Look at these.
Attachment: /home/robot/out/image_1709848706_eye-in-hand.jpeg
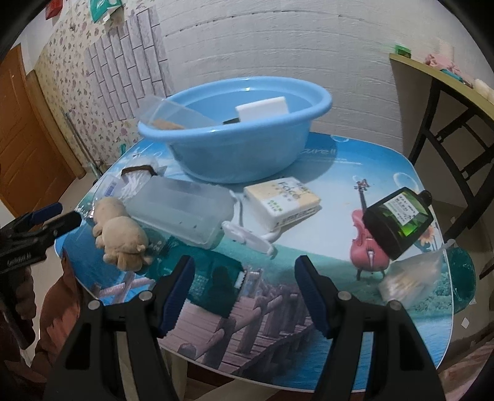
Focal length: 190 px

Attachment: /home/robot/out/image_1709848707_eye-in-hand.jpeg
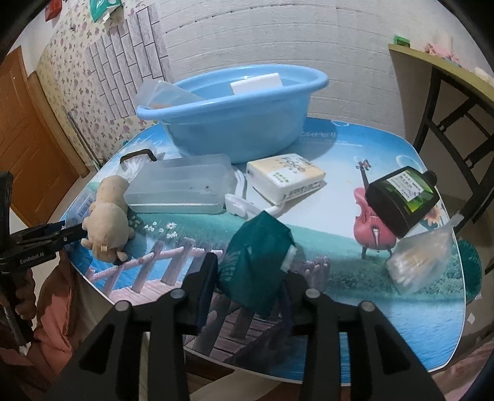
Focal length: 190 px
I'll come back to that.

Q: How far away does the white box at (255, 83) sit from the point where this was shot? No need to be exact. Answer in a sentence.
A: The camera is 139 mm from the white box at (255, 83).
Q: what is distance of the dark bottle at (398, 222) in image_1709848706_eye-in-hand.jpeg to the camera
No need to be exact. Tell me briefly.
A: Around 141 mm.
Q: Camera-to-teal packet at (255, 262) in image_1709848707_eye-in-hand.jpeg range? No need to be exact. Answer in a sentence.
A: The camera is 99 mm from the teal packet at (255, 262) in image_1709848707_eye-in-hand.jpeg.
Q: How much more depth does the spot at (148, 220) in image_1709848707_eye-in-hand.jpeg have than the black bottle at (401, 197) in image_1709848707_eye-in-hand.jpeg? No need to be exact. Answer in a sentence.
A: I'd say 58 mm.
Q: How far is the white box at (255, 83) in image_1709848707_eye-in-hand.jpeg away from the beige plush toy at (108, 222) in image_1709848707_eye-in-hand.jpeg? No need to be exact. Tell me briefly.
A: 179 mm or so.
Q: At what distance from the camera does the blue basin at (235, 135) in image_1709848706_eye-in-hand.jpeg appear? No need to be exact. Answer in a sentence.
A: I'd estimate 138 mm.
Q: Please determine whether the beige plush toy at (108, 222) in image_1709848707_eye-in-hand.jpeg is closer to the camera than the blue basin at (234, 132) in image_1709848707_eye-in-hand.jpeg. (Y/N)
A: Y.
